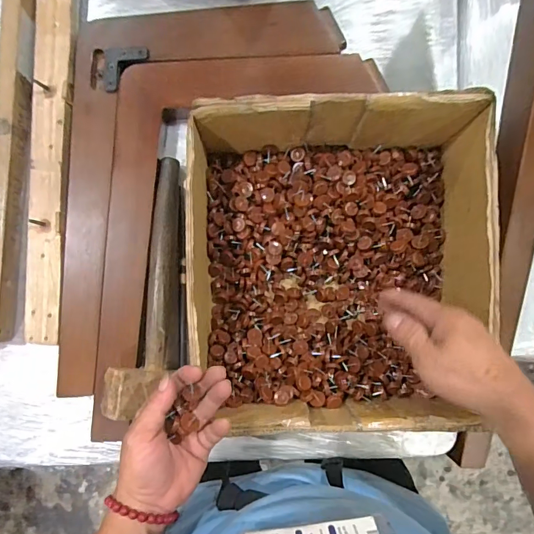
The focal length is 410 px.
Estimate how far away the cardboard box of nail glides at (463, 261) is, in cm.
44.1
